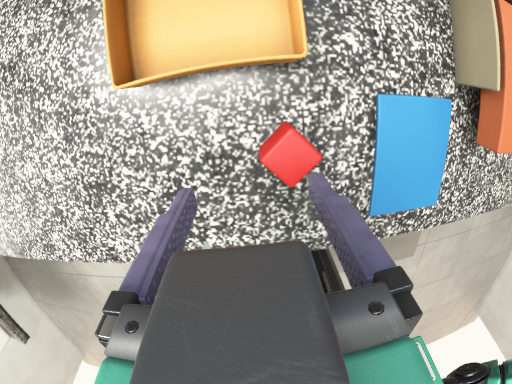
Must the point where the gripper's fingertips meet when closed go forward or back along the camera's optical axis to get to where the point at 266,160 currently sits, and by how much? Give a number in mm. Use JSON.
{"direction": "forward", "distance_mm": 77}

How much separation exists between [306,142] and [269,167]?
0.047 m

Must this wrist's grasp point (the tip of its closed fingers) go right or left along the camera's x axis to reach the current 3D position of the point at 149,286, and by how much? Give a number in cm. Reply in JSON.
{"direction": "left", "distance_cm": 3.9}

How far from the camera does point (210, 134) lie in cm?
28.1

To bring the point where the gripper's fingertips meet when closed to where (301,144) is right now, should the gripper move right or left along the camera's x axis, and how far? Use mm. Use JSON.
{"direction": "right", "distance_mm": 50}

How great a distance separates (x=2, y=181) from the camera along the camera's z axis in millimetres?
292

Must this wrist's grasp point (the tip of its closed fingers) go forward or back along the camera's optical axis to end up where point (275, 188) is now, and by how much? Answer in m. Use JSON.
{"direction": "forward", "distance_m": 0.147}

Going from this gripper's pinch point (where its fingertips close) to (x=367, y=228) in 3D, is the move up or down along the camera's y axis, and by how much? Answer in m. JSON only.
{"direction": "down", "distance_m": 0.018}

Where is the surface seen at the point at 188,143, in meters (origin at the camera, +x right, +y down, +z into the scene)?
(-0.084, -0.061, 0.285)

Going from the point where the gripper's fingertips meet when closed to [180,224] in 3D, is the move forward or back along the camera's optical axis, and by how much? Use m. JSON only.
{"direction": "back", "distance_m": 0.040}

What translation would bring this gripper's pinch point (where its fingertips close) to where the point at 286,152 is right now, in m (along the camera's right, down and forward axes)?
(0.035, -0.040, 0.074)

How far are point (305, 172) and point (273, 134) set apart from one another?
2.33 inches

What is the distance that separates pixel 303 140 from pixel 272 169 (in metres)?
0.045

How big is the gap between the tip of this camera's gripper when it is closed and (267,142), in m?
0.116

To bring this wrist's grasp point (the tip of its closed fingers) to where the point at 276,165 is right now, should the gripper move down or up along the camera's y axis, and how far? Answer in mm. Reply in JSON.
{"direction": "up", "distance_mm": 27}

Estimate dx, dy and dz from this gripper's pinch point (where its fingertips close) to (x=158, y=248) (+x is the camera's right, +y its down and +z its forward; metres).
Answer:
(-0.043, 0.027, -0.065)

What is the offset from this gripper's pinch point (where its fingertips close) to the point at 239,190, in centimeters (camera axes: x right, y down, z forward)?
(-1.9, -0.1, 14.7)

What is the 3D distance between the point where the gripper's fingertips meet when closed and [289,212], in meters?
0.174

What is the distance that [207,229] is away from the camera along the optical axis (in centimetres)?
34.2

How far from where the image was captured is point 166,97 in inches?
10.18
